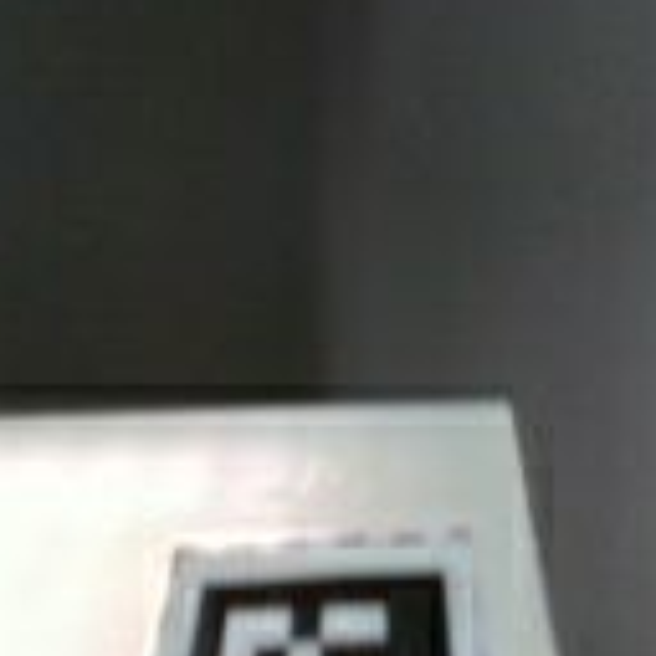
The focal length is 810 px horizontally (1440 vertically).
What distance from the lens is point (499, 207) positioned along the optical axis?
10.7 cm

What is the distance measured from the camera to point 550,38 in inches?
3.99

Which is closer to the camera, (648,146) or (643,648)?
(648,146)

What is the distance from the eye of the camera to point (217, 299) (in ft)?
0.368

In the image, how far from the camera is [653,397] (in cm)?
11.4

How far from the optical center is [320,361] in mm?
114

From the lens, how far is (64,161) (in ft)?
0.356

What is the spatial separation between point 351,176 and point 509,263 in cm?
2.3

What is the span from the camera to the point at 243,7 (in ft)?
0.337

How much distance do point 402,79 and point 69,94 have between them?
0.042 m

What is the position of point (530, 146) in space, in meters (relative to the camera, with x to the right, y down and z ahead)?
(0.027, -0.014, 0.105)

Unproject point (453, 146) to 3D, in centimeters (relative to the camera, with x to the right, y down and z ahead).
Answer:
(1.7, -1.4, 10.6)

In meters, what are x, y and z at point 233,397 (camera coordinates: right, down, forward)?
(-0.013, 0.005, 0.114)

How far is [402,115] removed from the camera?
0.105 meters

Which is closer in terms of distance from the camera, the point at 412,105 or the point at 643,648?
the point at 412,105

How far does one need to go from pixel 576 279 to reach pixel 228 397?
0.049 metres

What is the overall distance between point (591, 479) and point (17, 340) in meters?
0.082

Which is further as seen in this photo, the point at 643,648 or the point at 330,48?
the point at 643,648

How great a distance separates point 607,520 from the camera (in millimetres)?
119

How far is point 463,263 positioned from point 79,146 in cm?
5.1
